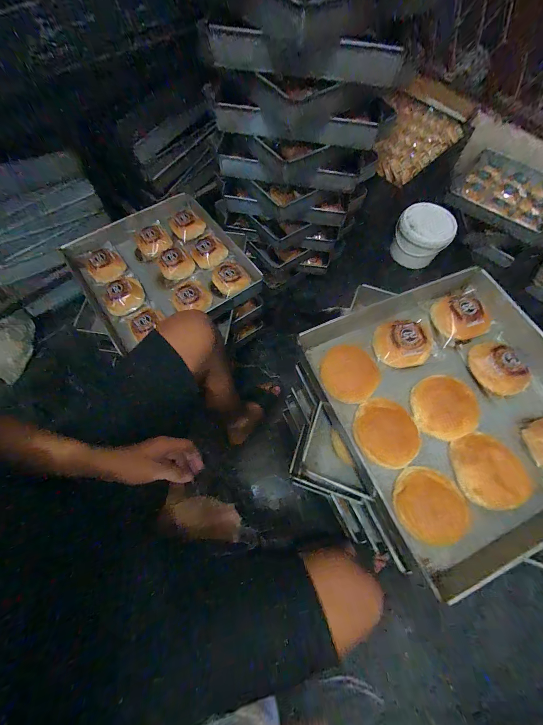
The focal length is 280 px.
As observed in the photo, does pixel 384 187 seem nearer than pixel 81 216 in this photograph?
No

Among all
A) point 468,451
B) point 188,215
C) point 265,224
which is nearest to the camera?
point 468,451

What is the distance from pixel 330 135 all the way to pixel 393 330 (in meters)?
0.530

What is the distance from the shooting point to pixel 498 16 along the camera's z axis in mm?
1073

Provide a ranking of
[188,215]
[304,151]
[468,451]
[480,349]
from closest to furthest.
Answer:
[468,451] → [480,349] → [304,151] → [188,215]

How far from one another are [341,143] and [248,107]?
0.242 metres

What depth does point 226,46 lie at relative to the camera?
49.6 centimetres

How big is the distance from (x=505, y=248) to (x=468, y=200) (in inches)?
11.12

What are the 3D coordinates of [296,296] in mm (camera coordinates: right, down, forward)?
(105, -276, 1182)

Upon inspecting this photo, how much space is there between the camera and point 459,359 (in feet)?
1.771

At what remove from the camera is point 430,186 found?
54.44 inches

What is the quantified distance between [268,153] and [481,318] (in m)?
0.650

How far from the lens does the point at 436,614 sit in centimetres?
83.9

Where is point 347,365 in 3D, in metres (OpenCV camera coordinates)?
(0.134, 0.005, 0.497)

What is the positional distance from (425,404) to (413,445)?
0.078m

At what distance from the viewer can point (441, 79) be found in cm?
124.5

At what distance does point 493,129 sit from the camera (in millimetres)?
1293

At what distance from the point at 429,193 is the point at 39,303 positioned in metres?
1.747

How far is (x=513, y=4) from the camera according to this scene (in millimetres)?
1028

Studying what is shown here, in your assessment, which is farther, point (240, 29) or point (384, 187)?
point (384, 187)

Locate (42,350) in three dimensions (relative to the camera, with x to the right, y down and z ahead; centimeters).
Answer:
(-83.0, -4.4, 103.6)

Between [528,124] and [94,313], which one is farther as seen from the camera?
[528,124]

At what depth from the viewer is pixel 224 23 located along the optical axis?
460 mm
